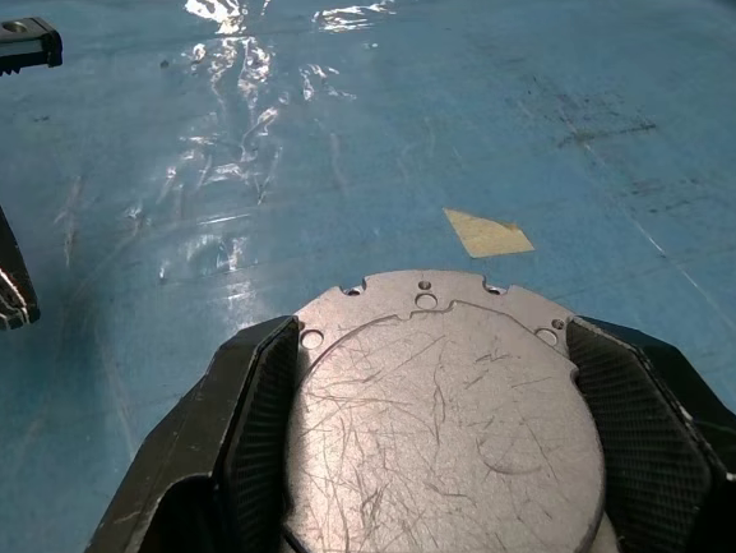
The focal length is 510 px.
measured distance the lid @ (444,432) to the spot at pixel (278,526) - 3.0 cm.
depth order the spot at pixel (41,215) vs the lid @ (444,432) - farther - The spot at pixel (41,215).
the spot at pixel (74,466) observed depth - 13.0 cm.
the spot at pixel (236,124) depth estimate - 24.4 cm.
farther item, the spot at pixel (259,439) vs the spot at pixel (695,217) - The spot at pixel (695,217).
